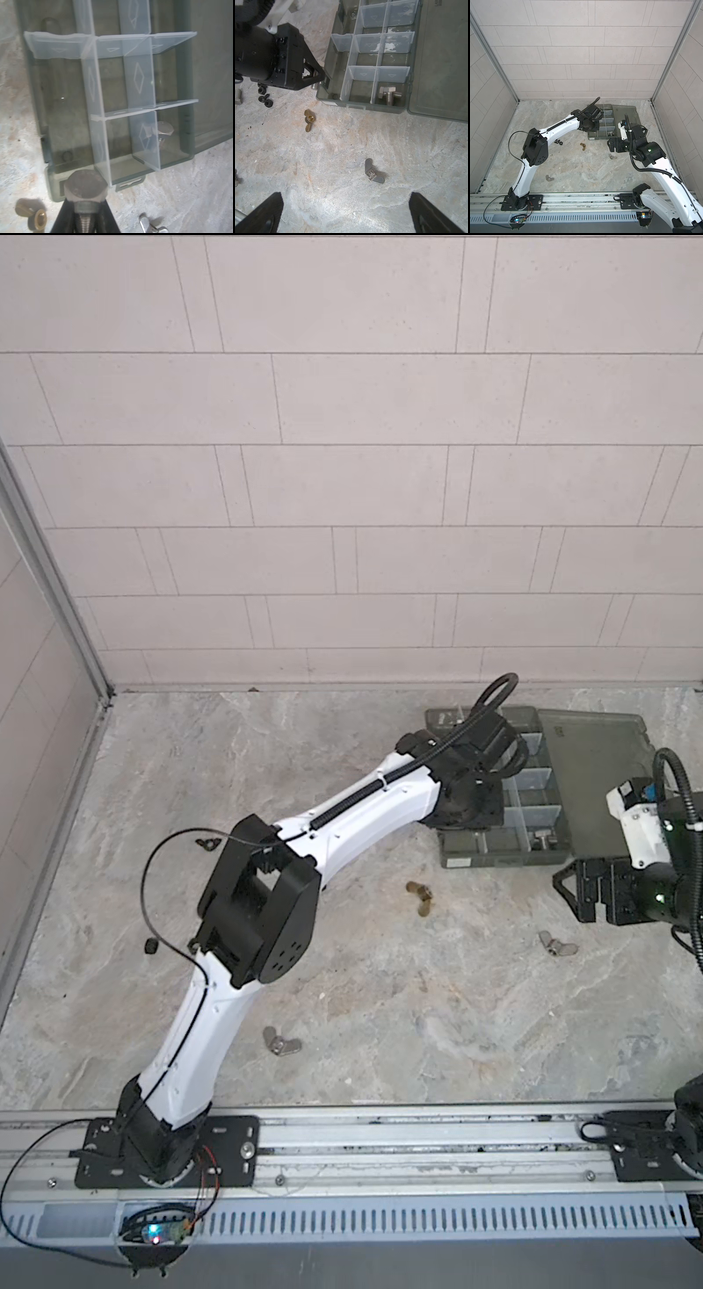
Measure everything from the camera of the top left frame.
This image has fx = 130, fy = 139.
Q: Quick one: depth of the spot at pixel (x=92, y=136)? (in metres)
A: around 0.177 metres
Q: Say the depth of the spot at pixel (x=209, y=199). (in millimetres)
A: around 315 millimetres
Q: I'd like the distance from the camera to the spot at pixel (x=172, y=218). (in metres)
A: around 0.273 metres
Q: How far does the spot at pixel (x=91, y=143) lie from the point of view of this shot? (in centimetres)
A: around 18.3 centimetres
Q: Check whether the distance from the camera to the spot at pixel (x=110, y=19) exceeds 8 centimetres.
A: yes
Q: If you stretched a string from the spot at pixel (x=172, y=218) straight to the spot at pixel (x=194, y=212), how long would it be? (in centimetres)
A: around 5.7 centimetres
